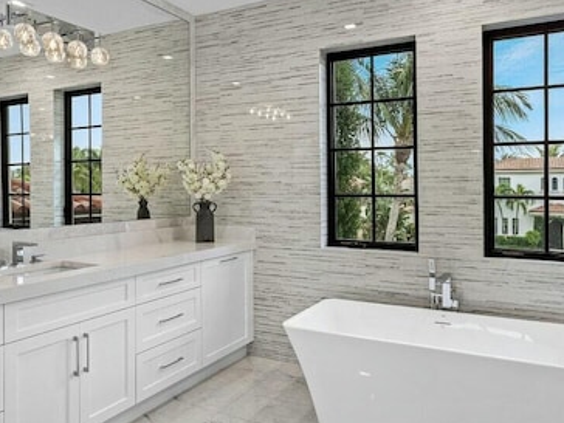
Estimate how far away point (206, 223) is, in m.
3.814
